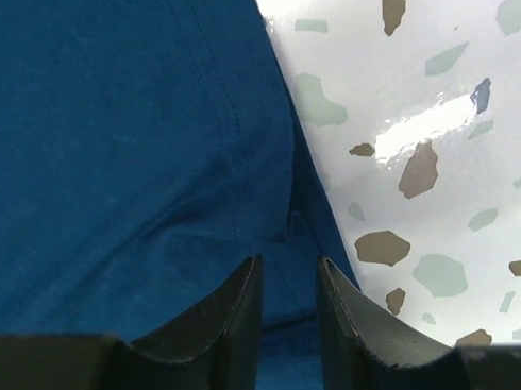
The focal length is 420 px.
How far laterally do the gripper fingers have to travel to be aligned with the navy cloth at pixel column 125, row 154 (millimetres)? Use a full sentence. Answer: Relative to the jaws, the side-to-side position of the navy cloth at pixel column 125, row 154 is 61 millimetres left.
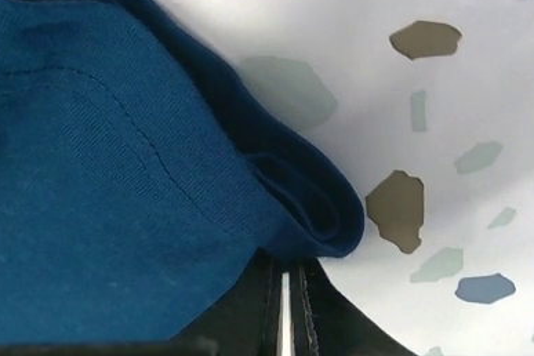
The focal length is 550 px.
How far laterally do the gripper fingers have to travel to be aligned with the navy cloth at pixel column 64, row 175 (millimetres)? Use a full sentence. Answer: Relative to the jaws, the side-to-side position of the navy cloth at pixel column 64, row 175 is 58 millimetres left.
